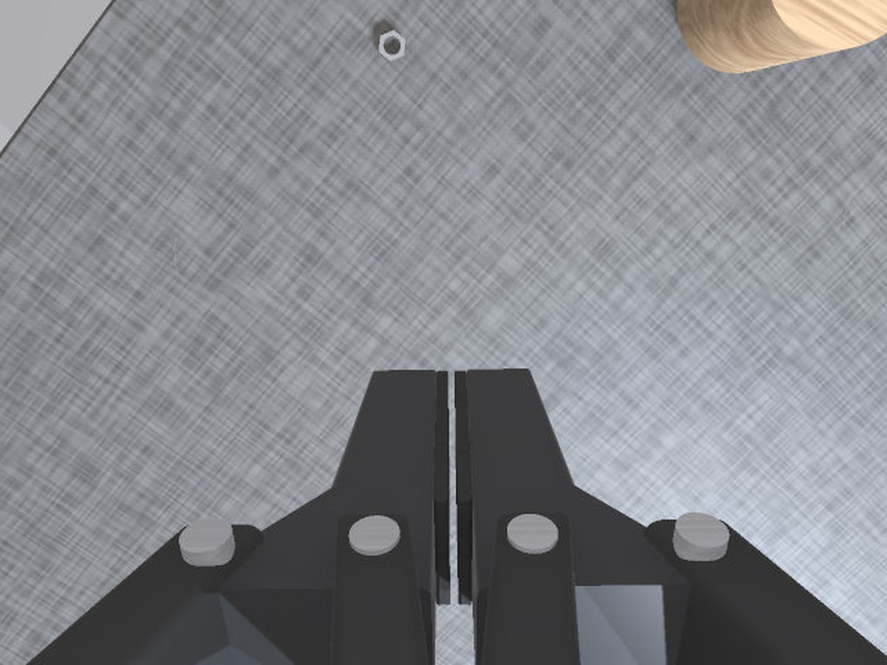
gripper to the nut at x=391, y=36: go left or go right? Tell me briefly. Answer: Hmm, left.
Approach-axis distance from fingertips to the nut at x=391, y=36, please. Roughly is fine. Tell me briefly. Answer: Roughly 8 inches.
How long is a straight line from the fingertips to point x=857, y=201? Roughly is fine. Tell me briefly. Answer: 11 inches, roughly.
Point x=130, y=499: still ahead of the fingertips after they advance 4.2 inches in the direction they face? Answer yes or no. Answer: Yes.
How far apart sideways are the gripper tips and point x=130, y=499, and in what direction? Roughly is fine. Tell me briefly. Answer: I'd say 6 inches to the left.
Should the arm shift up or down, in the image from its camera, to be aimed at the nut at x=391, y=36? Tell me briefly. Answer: Up, in the camera frame.
